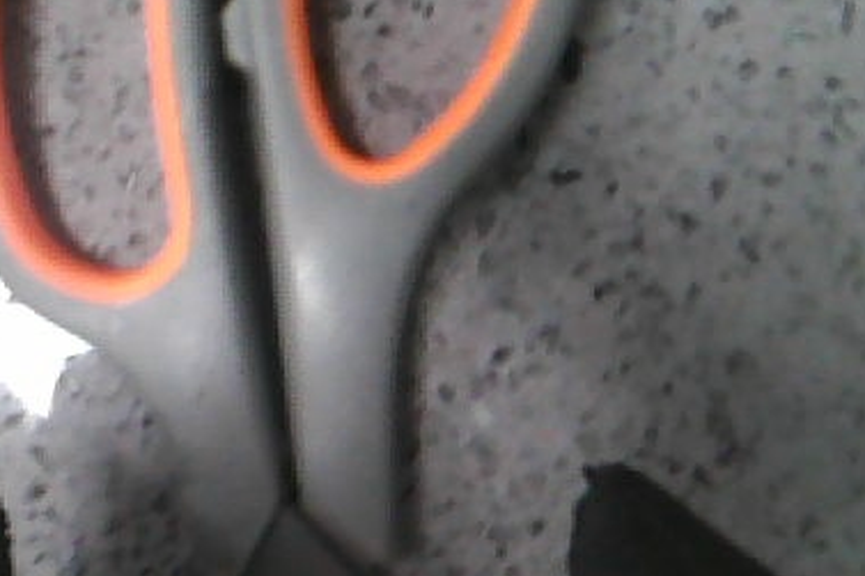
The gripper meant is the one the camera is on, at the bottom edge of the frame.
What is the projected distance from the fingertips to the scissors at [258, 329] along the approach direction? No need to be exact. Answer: 25 millimetres
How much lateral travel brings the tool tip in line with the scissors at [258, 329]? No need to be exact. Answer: 5 millimetres to the left
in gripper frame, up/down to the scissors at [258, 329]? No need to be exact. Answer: 15 millimetres up
